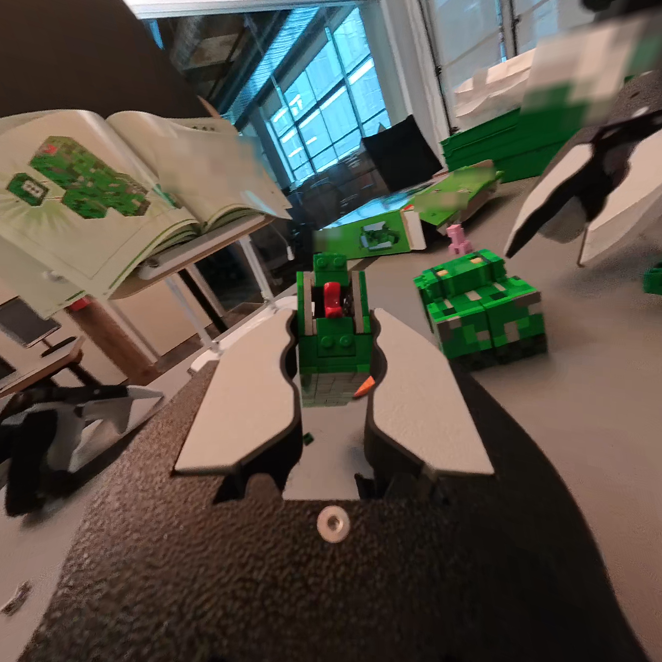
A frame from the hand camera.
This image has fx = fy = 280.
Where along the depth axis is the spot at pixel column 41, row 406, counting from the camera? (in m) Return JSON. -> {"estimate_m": 0.304}
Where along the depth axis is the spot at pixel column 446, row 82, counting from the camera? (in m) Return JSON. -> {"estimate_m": 3.583}
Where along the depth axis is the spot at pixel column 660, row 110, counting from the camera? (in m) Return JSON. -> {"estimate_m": 0.170}
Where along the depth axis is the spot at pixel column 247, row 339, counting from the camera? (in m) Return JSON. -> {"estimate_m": 0.103}
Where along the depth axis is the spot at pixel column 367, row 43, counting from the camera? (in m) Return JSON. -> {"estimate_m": 3.495}
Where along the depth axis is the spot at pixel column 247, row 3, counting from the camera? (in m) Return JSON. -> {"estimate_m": 2.366}
